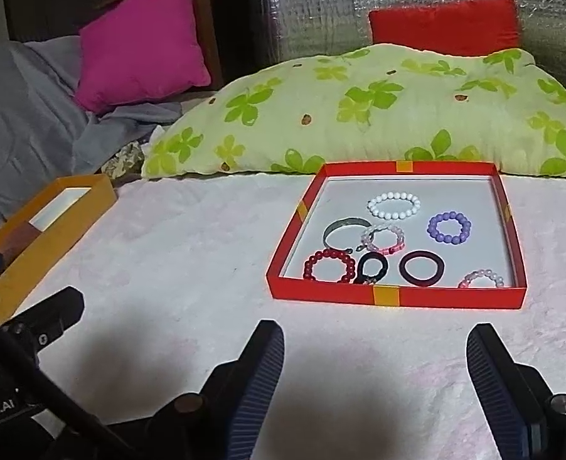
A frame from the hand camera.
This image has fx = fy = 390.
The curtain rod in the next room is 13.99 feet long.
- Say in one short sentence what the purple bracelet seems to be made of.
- The purple bracelet seems to be made of round beads.
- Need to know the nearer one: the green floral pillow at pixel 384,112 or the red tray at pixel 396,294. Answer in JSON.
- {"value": "red tray"}
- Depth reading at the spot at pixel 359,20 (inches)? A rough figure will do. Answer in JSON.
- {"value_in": 40}
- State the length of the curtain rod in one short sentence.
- The curtain rod is 13.99 feet long.
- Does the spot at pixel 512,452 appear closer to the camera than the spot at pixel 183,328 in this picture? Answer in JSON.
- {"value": true}
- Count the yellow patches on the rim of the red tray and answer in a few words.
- Four yellow patches
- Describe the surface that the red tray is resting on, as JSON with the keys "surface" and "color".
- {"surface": "soft cloth cover", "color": "white"}
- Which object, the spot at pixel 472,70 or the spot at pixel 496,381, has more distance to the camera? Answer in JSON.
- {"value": "spot at pixel 472,70"}
